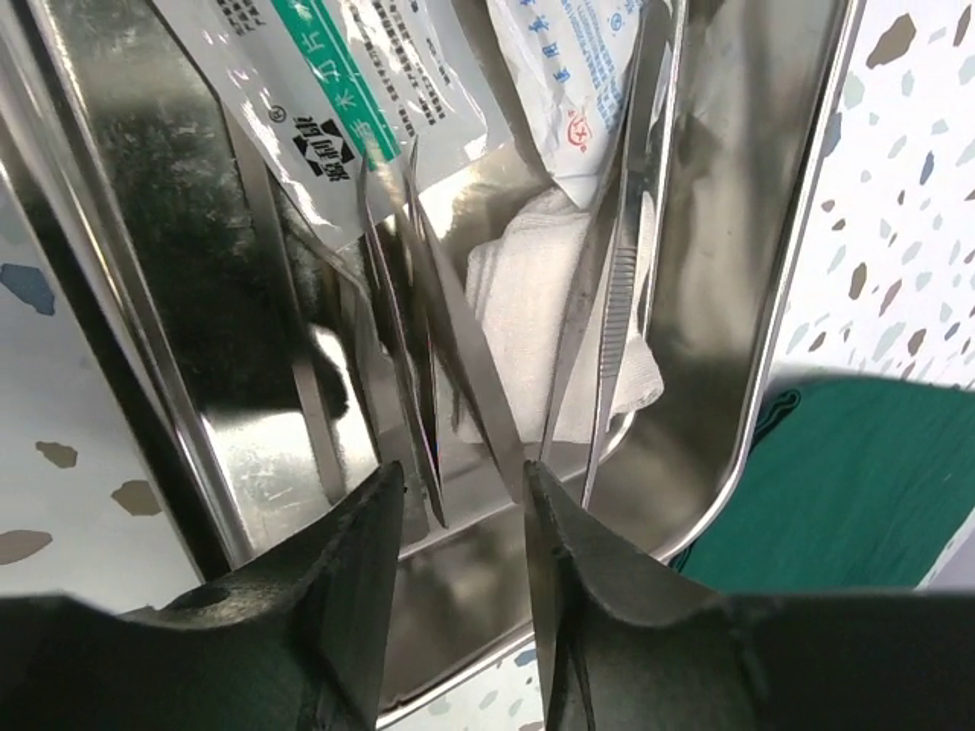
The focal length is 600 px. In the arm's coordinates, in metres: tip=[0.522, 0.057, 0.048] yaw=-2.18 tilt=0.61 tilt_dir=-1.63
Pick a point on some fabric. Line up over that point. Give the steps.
Fabric: pixel (855, 494)
Going straight down, the gripper lands at: (419, 415)
Gap right in the picture ≈ 0.328 m
Gap up in the picture ≈ -0.189 m
Picture right, in the arm's axes = (cos(yaw), sin(yaw)) = (cos(-2.18), sin(-2.18)) = (-0.572, -0.820)
Picture up, in the arm's axes = (-sin(yaw), cos(yaw)) = (0.820, -0.572)
Move = gap right × picture right + gap up × picture up = 0.328 × (-0.572, -0.820) + (-0.189) × (0.820, -0.572) = (-0.343, -0.161) m
Goal = tip + move = (0.522, 0.057) + (-0.343, -0.161) = (0.179, -0.104) m
Distance to move = √((-0.343)² + (-0.161)²) = 0.379 m
Already lined up (within 0.02 m)? 0.379 ≥ 0.02, so no
